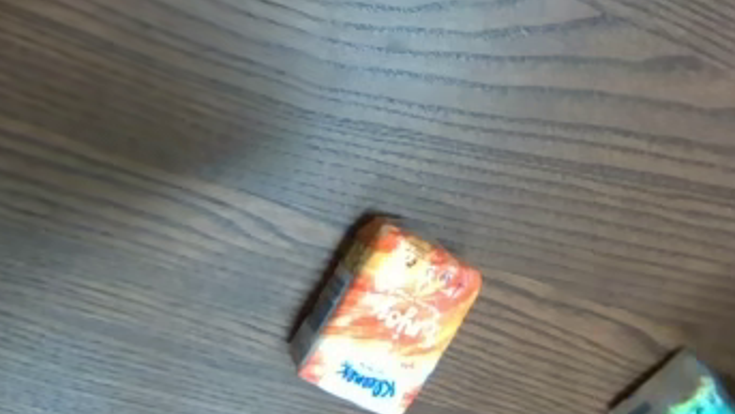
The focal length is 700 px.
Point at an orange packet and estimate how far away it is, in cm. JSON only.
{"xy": [378, 329], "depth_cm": 28.7}
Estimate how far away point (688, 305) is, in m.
0.34
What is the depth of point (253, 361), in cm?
31.3
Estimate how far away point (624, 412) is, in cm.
35.2
